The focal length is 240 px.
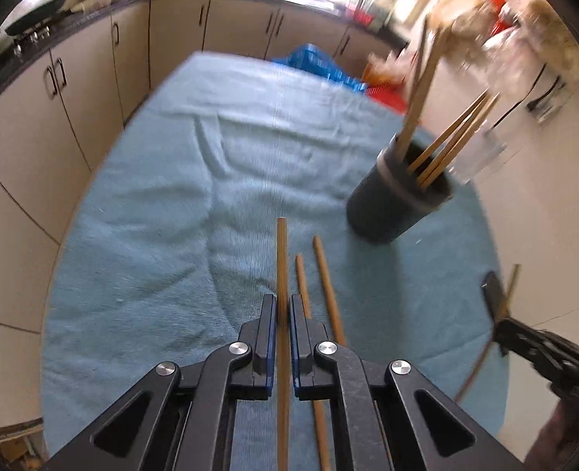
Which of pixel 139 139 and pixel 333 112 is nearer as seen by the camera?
pixel 139 139

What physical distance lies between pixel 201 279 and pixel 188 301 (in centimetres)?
2.1

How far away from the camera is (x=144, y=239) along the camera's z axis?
0.180 m

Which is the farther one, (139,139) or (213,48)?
(213,48)

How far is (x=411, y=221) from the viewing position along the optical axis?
0.710ft

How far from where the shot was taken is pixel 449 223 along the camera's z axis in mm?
339

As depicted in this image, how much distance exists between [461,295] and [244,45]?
142.9 centimetres

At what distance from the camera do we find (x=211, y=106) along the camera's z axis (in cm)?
28.0

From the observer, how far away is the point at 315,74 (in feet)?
2.168

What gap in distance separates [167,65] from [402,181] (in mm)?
1557

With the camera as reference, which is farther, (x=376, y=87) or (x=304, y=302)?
(x=376, y=87)

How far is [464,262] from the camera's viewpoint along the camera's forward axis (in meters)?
0.314

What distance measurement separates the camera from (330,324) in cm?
20.3

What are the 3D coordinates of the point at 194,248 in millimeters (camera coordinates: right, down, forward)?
(-82, 11, 193)

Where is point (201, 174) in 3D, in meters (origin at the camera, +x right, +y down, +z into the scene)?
(-0.091, -0.064, 0.228)

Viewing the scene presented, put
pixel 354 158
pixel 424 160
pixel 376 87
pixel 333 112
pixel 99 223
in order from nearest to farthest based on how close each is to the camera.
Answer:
pixel 99 223 < pixel 424 160 < pixel 354 158 < pixel 333 112 < pixel 376 87

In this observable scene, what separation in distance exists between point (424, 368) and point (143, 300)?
0.299 m

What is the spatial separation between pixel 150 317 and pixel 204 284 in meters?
0.054

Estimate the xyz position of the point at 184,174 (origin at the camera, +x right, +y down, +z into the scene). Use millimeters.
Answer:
(-108, -64, 221)

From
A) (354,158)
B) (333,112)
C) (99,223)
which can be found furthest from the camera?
(333,112)

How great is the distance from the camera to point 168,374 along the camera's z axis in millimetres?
59

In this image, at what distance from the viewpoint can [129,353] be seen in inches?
5.36
